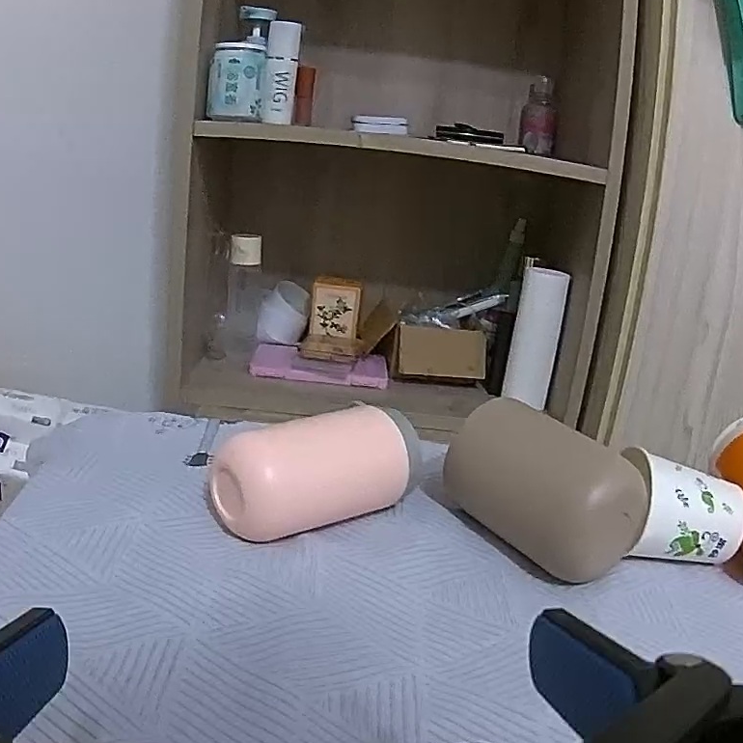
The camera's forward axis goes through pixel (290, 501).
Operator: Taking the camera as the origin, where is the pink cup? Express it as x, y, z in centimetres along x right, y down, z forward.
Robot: (0.2, 1.5, 37.7)
